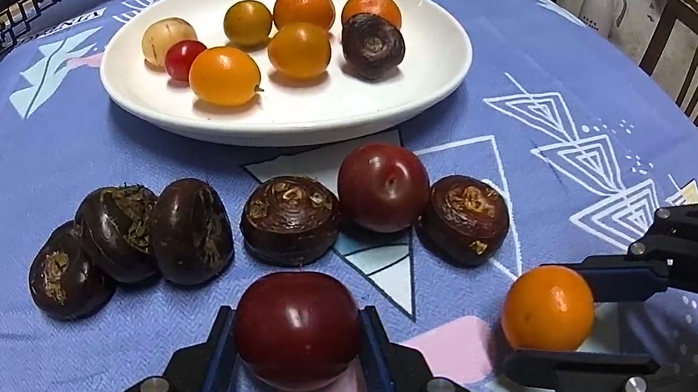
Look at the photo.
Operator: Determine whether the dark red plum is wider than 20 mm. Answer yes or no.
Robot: yes
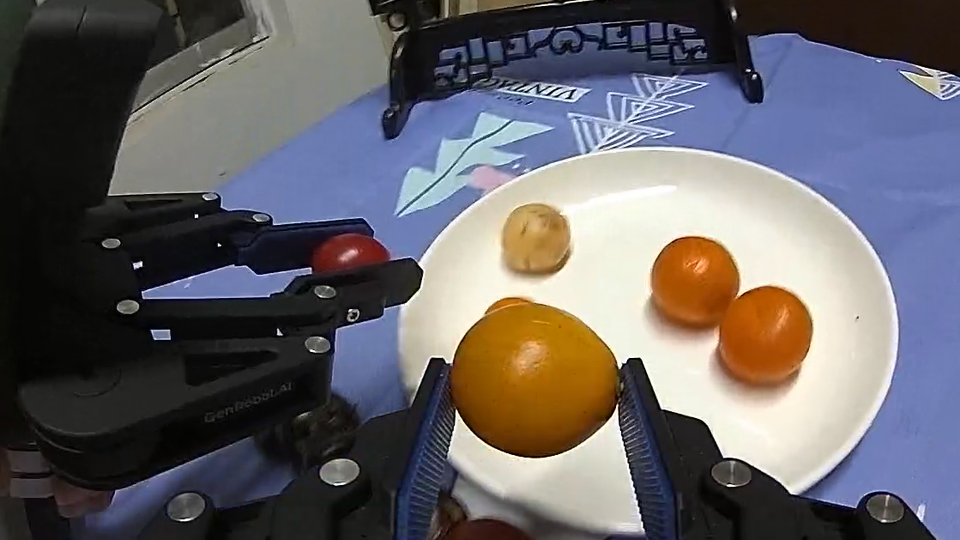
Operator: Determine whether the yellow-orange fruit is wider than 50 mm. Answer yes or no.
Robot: no
